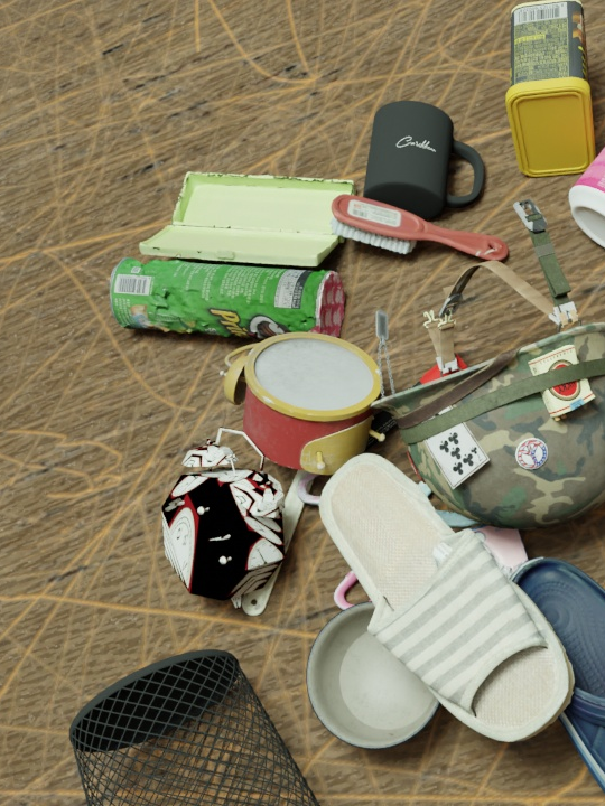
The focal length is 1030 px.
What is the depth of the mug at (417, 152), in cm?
98.9
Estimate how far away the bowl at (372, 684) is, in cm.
84.9
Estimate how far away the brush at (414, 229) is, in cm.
97.1
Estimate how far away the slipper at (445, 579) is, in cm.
79.9
